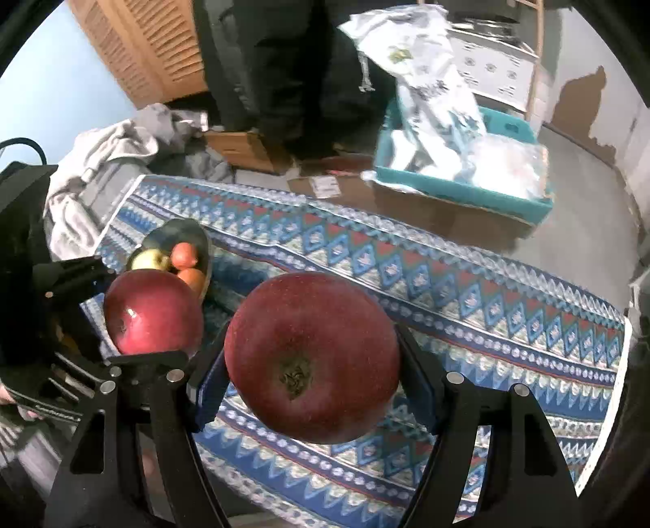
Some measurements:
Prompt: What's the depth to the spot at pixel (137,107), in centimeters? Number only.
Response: 83.8

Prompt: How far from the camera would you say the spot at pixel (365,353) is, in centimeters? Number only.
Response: 8.0

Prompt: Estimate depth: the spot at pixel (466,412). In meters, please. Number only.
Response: 0.055

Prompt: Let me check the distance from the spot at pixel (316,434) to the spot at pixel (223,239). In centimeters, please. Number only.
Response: 37.6

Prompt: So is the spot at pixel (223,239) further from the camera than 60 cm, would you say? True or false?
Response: False

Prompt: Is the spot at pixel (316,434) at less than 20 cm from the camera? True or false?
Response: True

